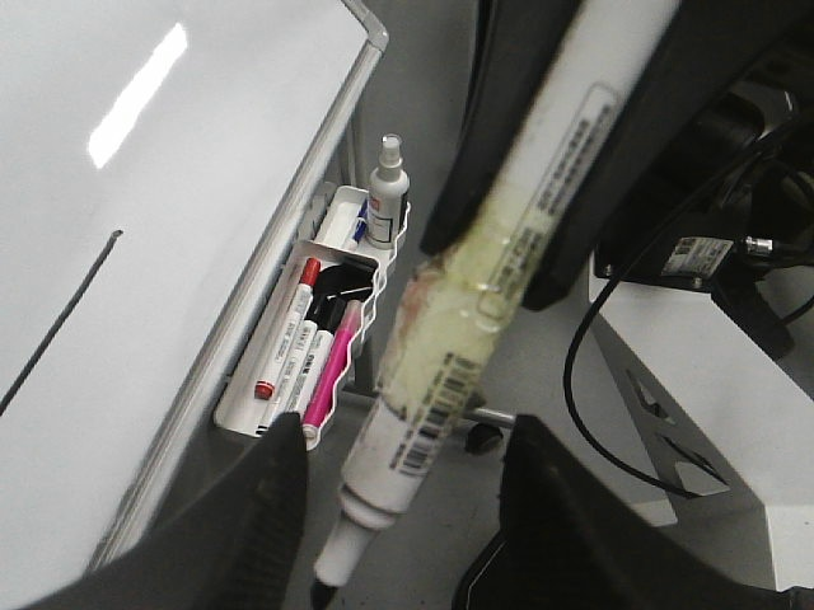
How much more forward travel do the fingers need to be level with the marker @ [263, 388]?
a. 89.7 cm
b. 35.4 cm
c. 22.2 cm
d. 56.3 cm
b.
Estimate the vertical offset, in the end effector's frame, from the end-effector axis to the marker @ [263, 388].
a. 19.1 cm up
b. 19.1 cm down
b.
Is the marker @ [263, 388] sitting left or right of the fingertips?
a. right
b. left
b.
